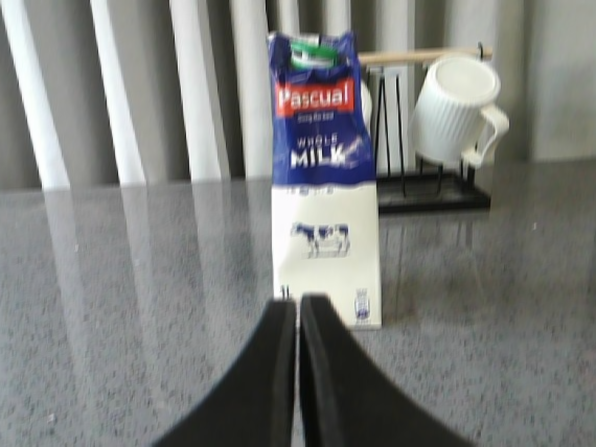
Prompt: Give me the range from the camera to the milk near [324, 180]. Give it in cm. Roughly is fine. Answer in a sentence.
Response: The camera sees the milk near [324, 180] at a depth of 32 centimeters.

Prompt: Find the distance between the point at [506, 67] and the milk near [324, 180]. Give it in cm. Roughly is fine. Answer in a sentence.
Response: The distance separating the point at [506, 67] and the milk near [324, 180] is roughly 55 centimeters.

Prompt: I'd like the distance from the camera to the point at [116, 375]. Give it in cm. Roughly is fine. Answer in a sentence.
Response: The estimated depth of the point at [116, 375] from the camera is 33 centimeters.

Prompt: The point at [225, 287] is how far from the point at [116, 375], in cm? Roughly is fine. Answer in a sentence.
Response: The straight-line distance between the point at [116, 375] and the point at [225, 287] is 12 centimeters.

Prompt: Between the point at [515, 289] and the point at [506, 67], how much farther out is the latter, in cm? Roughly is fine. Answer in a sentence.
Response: The difference in camera distance, the point at [506, 67] minus the point at [515, 289], is 34 centimeters.

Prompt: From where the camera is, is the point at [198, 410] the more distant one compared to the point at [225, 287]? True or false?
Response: false

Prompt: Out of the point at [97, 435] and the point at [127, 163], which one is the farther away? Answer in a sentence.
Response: Of the point at [97, 435] and the point at [127, 163], the one with the larger depth is the point at [127, 163].

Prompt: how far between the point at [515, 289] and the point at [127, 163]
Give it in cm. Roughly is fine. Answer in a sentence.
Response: The point at [127, 163] lies at a distance from the point at [515, 289] of about 58 centimeters.

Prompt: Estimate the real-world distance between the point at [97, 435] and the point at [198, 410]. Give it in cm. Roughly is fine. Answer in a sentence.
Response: The estimated distance from the point at [198, 410] to the point at [97, 435] is 25 centimeters.

